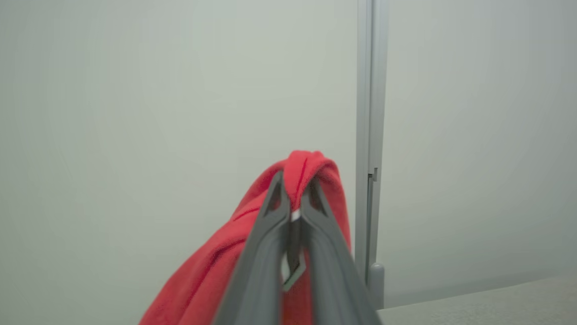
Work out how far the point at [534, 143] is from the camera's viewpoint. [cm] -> around 60.5 centimetres
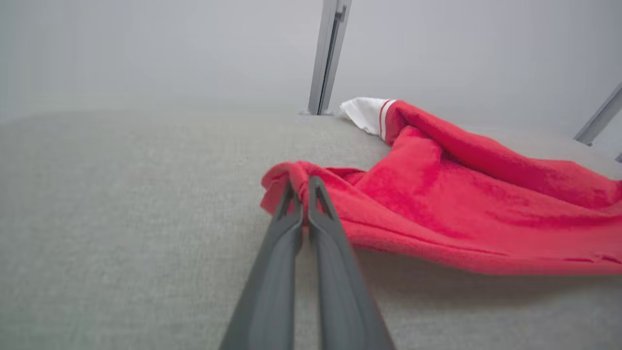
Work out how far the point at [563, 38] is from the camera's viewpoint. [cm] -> around 65.5 centimetres
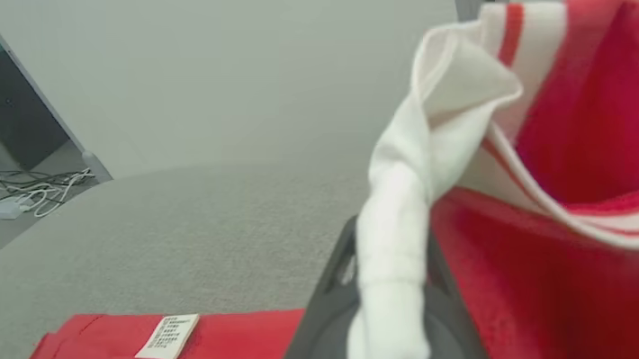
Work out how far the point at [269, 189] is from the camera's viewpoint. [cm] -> around 43.0 centimetres
